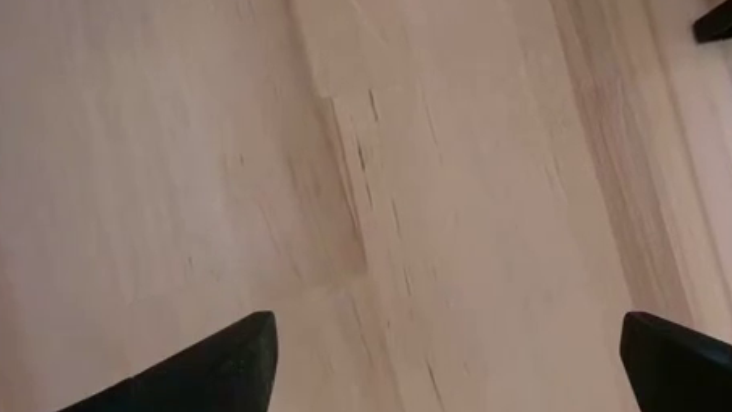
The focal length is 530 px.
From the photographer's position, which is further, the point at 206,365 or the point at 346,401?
the point at 346,401

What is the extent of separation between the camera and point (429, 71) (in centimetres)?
22.6

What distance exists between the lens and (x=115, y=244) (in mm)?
199

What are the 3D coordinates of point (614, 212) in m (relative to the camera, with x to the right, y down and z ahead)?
(0.113, 0.003, 0.228)

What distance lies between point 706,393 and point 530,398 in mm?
146

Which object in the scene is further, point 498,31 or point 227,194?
point 498,31

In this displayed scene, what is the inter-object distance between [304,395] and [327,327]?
0.089 ft

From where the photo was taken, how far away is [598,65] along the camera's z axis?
0.24 m

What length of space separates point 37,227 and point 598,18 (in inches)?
9.84

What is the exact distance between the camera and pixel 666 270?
22.7cm

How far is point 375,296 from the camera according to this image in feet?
0.68

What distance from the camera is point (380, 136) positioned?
0.718 feet

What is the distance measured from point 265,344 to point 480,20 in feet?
0.61

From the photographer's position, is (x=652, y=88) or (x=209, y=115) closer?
(x=209, y=115)

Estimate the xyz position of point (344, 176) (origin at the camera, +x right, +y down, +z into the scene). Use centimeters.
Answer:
(-0.8, -1.1, 21.4)

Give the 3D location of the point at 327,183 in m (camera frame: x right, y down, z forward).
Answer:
(-0.015, -0.009, 0.213)

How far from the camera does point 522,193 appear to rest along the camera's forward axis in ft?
0.73

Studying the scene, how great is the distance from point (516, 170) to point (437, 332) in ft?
0.26

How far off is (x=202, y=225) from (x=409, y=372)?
99mm

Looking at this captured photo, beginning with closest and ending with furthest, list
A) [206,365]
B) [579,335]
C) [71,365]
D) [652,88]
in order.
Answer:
[206,365] < [71,365] < [579,335] < [652,88]

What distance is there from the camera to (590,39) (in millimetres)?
239

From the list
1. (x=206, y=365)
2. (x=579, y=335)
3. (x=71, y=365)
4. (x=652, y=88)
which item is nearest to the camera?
(x=206, y=365)

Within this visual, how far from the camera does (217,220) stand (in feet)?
0.67
